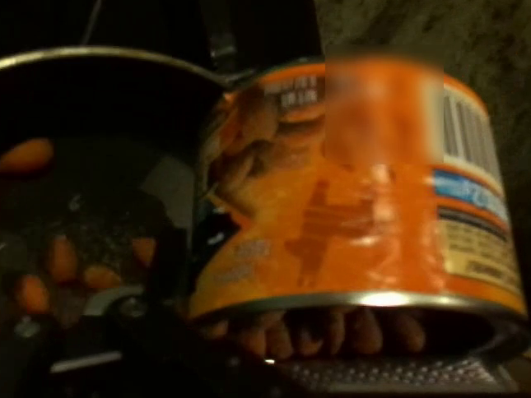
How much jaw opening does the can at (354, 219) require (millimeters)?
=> To grasp the can at (354, 219), the gripper must open about 72 mm.
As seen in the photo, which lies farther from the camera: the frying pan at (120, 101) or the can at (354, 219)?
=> Depth comparison of the frying pan at (120, 101) and the can at (354, 219): the farther is the frying pan.
